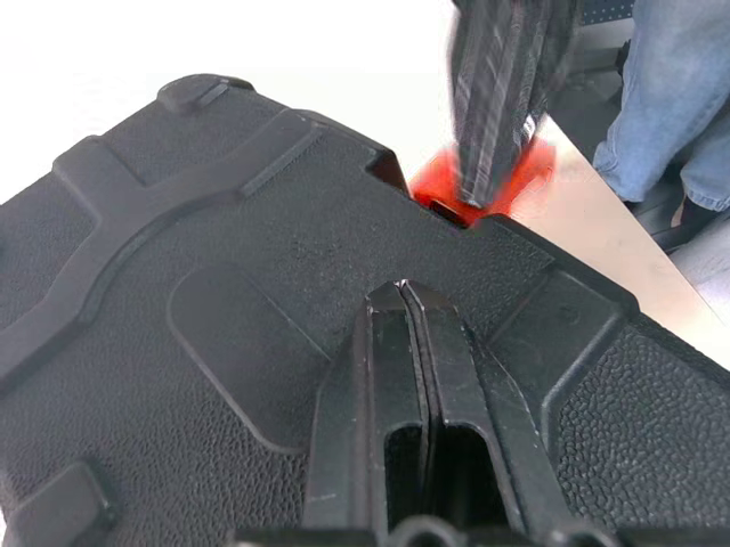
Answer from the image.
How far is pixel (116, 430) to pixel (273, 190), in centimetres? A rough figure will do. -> 7 cm
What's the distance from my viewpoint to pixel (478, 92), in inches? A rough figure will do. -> 4 in
